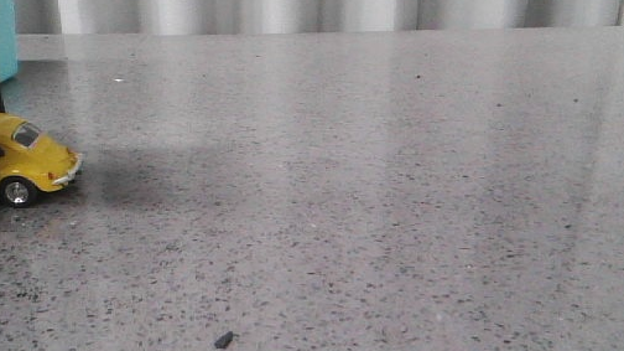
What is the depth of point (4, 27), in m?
0.52
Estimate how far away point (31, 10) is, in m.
0.78
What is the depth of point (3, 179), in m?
0.30
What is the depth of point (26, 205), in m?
0.30
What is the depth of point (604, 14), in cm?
71.5
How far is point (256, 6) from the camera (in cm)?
74.1
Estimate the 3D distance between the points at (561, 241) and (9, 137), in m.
0.26
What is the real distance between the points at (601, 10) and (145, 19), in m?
0.55
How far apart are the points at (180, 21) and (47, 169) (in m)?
0.45
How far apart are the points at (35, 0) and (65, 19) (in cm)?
10.1
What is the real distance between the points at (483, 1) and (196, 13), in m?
0.34
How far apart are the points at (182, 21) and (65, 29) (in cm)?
14.2
